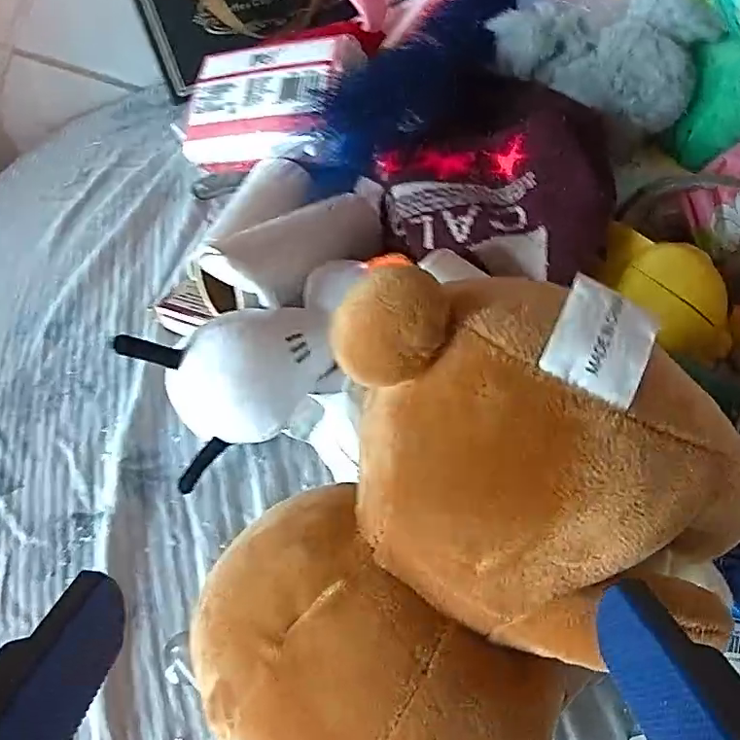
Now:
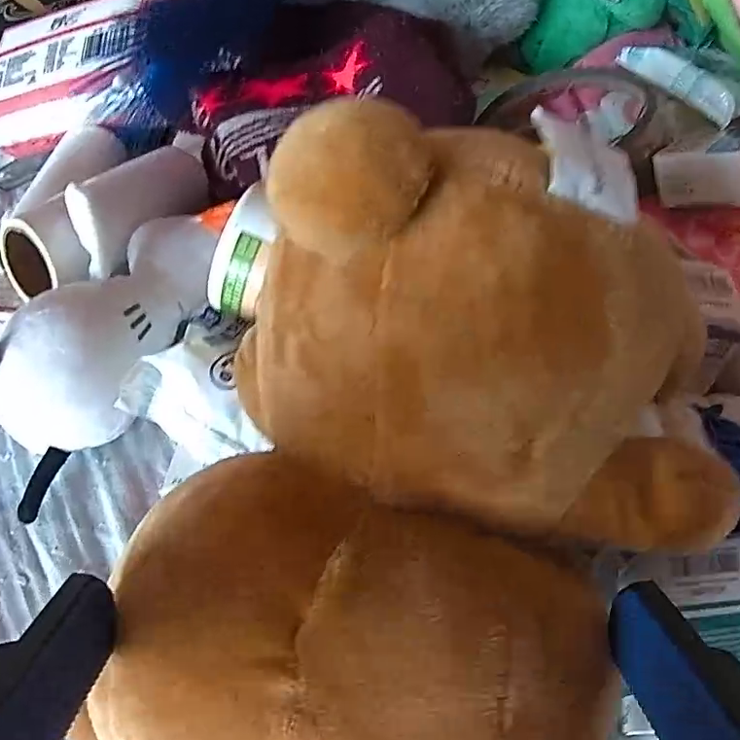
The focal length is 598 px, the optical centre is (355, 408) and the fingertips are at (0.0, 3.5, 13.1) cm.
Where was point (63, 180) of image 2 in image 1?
[254, 213]
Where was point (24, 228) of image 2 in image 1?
[215, 256]
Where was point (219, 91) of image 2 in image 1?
[396, 156]
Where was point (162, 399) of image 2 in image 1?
[320, 428]
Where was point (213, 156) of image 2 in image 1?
[388, 210]
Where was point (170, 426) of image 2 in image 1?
[317, 447]
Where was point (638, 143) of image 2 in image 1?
out of view
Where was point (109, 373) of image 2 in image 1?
[272, 389]
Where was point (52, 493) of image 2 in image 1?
[211, 475]
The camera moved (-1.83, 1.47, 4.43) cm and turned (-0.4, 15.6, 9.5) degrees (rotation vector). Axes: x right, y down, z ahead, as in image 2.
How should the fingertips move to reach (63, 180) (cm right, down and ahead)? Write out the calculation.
Match in image 1: (254, 213)
Lens distortion: too large to triangulate
Estimated depth ≈ 25.6 cm
Right of the camera ≈ -14.5 cm
Down from the camera ≈ -11.4 cm
From the fingertips = (right, down, depth) − fingertips = (-14.5, -11.4, 25.6) − (0.0, 3.5, 13.1) = (-14.5, -14.9, 12.5) cm
Between the fingers? no
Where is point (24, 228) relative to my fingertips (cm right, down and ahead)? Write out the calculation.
Match in image 1: (215, 256)
Lens distortion: too large to triangulate
Estimated depth ≈ 20.8 cm
Right of the camera ≈ -13.5 cm
Down from the camera ≈ -7.3 cm
From the fingertips = (right, down, depth) − fingertips = (-13.5, -7.3, 20.8) − (0.0, 3.5, 13.1) = (-13.5, -10.8, 7.7) cm
Between the fingers? no
